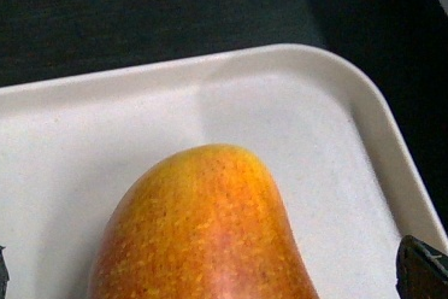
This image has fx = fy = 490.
If I'm looking through this camera, how far away is the mango at (222, 297)? A rough figure will do. Write numbers in words.

Ten centimetres

